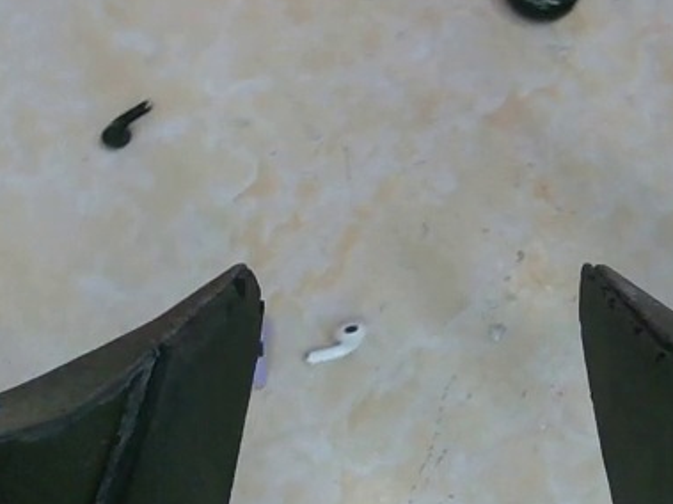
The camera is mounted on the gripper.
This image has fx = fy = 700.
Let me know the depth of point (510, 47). 395 mm
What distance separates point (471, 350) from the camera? 360 mm
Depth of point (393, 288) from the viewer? 365 mm
